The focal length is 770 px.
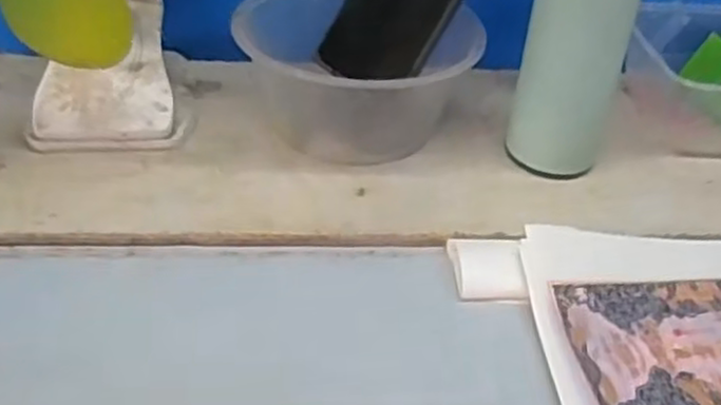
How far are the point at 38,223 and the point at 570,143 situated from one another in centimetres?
33.8

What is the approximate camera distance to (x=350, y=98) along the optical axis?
49.4 centimetres

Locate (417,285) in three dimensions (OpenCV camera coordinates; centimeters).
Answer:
(3.3, 4.7, 45.1)

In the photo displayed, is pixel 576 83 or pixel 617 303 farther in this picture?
pixel 576 83

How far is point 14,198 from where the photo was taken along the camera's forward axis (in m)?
0.478

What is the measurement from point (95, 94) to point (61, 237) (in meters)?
0.110

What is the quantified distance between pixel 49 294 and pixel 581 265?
297 mm

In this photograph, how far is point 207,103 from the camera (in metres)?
0.563

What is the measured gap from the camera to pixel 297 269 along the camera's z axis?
457mm

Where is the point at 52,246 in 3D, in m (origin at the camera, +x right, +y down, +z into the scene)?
(-0.179, 0.025, 0.458)

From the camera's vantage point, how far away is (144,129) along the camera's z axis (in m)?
0.519

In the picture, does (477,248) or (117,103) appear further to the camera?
(117,103)

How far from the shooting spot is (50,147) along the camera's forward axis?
20.17 inches

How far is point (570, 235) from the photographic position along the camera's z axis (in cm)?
46.0

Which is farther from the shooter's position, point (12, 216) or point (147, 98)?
point (147, 98)

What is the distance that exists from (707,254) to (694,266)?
0.055 feet

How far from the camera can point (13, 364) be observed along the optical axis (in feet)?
1.284

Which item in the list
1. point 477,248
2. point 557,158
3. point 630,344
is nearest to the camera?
point 630,344

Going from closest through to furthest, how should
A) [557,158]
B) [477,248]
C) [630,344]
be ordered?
[630,344], [477,248], [557,158]

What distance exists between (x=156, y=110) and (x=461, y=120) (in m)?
0.221

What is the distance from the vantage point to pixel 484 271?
449 millimetres

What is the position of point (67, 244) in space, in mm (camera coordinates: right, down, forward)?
(-171, 24, 461)
